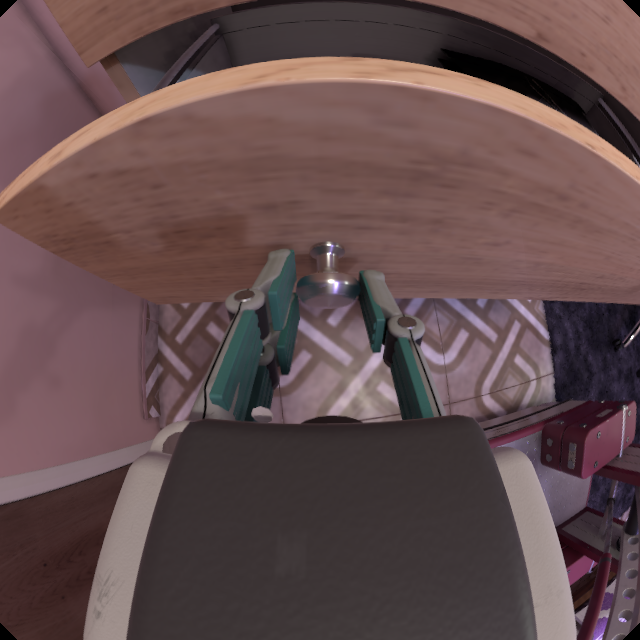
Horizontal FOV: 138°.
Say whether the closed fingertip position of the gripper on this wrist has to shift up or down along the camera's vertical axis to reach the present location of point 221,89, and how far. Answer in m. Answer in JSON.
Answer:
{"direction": "up", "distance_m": 0.051}

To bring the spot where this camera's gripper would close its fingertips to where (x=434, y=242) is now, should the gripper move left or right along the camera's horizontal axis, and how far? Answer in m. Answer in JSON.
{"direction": "right", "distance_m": 0.059}

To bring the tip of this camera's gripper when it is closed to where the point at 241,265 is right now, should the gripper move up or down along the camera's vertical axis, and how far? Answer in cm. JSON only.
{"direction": "up", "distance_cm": 2.6}

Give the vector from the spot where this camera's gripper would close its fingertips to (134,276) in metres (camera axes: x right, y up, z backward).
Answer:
(-0.147, 0.024, -0.036)

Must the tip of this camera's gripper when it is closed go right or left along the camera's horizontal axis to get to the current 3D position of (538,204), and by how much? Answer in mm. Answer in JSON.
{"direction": "right", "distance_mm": 96}

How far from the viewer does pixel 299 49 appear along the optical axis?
0.824 ft

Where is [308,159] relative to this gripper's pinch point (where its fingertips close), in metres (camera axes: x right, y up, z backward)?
(-0.008, 0.044, 0.055)

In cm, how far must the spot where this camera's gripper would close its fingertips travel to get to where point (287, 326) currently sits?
2.5

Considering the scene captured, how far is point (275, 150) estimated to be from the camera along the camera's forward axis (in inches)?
2.85

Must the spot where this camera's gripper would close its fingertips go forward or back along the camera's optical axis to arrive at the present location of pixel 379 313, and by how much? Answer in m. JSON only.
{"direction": "back", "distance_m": 0.026}

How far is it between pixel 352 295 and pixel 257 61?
1.415ft

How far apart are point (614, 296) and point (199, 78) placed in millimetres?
464

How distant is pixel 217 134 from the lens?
63mm

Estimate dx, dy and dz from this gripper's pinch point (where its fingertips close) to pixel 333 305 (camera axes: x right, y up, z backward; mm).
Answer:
(3, -2, -7)

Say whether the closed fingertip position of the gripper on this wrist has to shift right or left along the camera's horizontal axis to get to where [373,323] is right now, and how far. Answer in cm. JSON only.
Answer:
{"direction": "right", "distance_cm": 1.7}

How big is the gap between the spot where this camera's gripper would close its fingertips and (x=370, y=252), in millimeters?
42

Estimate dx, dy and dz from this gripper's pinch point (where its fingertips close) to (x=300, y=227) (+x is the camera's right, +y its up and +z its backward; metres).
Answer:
(-0.013, 0.035, 0.011)

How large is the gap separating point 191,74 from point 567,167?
0.338 meters

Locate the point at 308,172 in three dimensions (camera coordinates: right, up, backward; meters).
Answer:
(-0.004, 0.052, -0.084)

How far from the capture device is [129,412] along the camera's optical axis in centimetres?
59.6
